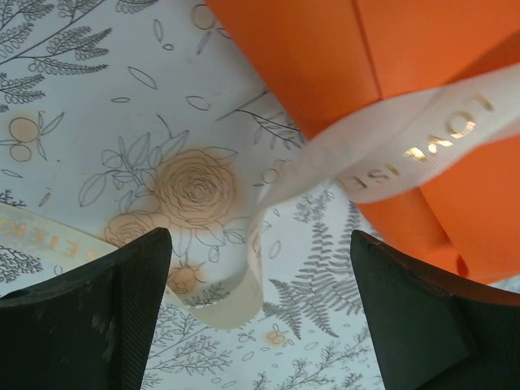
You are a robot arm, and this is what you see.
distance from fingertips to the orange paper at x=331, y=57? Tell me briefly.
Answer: The separation between the fingertips and the orange paper at x=331, y=57 measures 8 cm.
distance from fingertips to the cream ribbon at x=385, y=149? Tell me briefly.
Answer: The separation between the fingertips and the cream ribbon at x=385, y=149 measures 7 cm.
